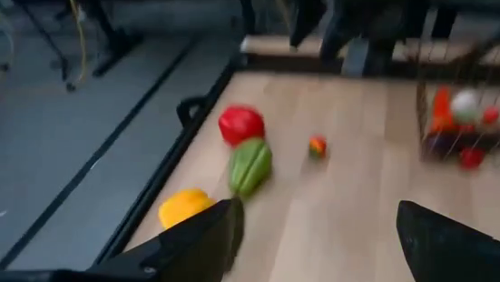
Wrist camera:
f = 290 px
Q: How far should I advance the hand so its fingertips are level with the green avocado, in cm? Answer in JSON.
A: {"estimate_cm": 36.4}
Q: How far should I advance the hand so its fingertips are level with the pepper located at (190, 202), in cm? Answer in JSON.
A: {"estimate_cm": 28.5}
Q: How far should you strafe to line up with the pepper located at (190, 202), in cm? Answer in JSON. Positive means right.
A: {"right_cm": -16.0}
